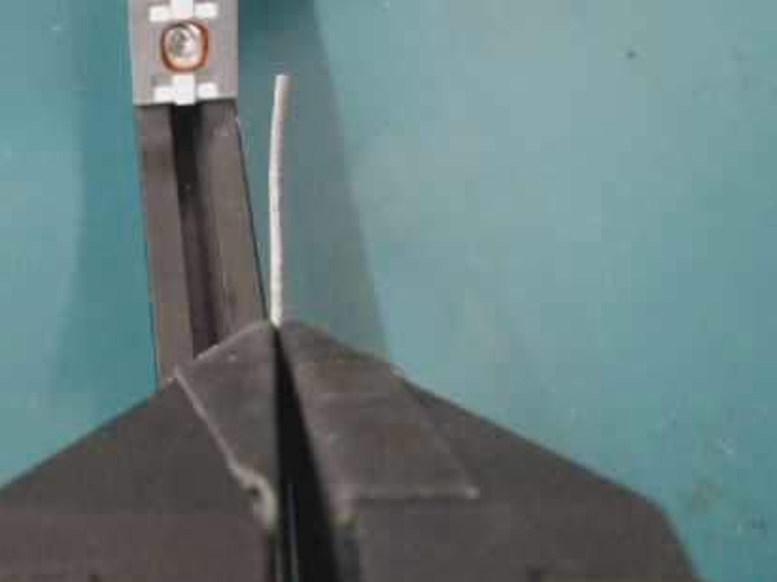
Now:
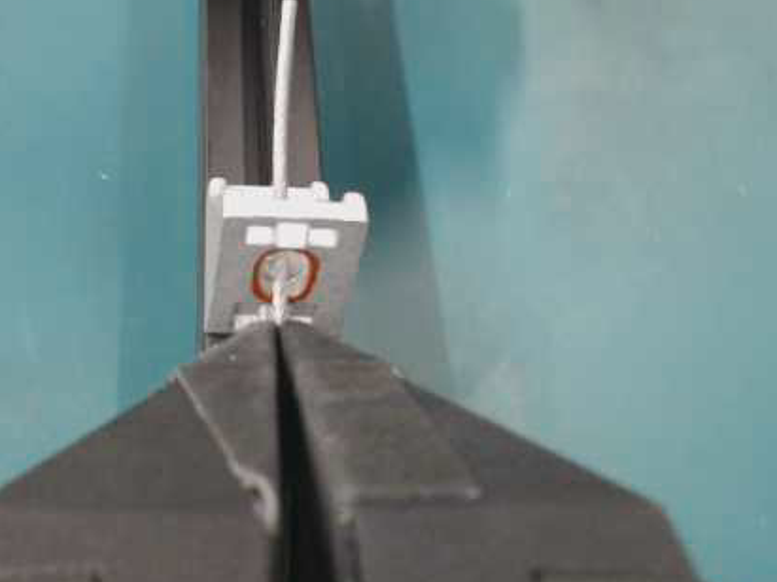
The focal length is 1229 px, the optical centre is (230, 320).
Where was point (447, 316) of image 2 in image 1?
[341, 100]
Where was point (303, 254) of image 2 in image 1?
[193, 25]
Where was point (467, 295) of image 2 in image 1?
[357, 82]
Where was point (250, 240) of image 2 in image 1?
[153, 18]
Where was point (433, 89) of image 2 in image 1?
out of view
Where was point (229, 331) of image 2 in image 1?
[153, 101]
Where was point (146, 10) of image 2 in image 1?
out of view
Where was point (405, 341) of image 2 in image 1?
[308, 121]
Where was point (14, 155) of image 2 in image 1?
out of view
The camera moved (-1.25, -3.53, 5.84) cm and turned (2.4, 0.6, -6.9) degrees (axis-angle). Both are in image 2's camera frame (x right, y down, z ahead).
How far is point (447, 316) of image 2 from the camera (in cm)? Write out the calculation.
Match in image 1: (341, 100)
Lens distortion: small
Corrected for the turn = (341, 100) rotated by (-2.4, -0.6, 6.9) degrees = (350, 167)
Shift in y = 167 - 316 = -149 px
Pixels from centre = 167 - 320 = -153 px
Depth = (focal length * move down - pixels from centre * move ahead) / shift = (1229 * (-3.53) - (-153) * 5.84) / (-149) = (-4338.37 - (-893.52)) / (-149) = -3444.85 / (-149) = 23.1 cm
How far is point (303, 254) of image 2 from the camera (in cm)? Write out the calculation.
Match in image 1: (193, 25)
Lens distortion: small
Corrected for the turn = (193, 25) rotated by (-2.4, -0.6, 6.9) degrees = (213, 76)
Shift in y = 76 - 254 = -178 px
Pixels from centre = 76 - 320 = -244 px
Depth = (focal length * move down - pixels from centre * move ahead) / shift = (1229 * (-3.53) - (-244) * 5.84) / (-178) = (-4338.37 - (-1424.96)) / (-178) = -2913.41 / (-178) = 16.4 cm
